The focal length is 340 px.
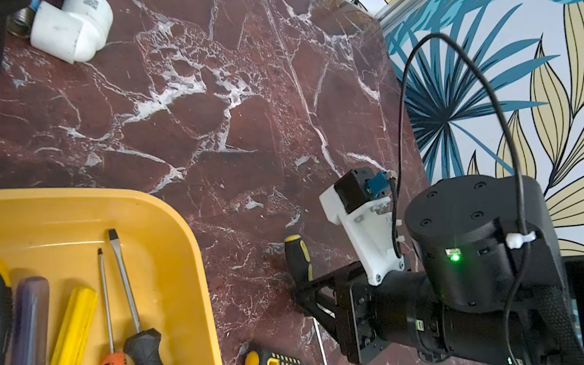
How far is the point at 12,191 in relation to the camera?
0.176 meters

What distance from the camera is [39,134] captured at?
0.254 m

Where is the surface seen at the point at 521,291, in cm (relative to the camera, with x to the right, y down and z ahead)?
(13.3, 6.0, 20.7)

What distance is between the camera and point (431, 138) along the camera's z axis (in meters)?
0.786

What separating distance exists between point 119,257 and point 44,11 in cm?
18.6

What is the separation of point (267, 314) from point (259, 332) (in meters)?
0.020

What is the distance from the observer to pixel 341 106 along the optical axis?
22.90 inches

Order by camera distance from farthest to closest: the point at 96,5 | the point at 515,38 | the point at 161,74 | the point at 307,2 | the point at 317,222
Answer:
the point at 515,38 > the point at 307,2 > the point at 317,222 > the point at 161,74 > the point at 96,5

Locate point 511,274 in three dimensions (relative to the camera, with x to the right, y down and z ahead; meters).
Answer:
(0.124, 0.050, 0.202)

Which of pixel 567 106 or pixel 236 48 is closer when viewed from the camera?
pixel 236 48

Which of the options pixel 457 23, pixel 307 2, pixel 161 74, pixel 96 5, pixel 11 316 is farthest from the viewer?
pixel 457 23

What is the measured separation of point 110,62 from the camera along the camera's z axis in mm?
319

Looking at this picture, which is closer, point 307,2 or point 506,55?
point 307,2

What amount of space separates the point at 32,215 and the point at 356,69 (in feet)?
1.897

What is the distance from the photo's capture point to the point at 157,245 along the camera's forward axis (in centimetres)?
25.8

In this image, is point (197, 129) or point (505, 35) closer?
point (197, 129)

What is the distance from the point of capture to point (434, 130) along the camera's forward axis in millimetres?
780

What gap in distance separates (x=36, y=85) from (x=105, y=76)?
0.192ft

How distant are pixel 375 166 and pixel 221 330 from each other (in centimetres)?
38.4

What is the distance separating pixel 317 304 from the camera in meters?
0.342

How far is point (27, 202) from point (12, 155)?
0.082 m

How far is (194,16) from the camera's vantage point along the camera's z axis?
1.375 ft

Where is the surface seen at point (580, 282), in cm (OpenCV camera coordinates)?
(17.8, 5.9, 22.4)
